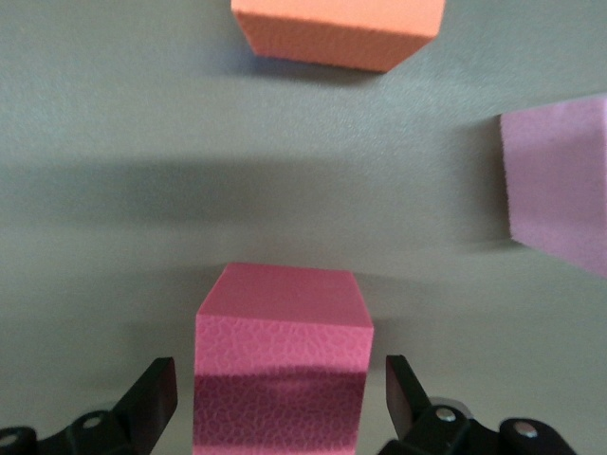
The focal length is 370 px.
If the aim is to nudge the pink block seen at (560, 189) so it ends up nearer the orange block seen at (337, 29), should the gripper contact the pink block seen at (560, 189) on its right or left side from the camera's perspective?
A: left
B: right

B

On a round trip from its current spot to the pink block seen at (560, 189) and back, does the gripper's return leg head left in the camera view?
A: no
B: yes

B

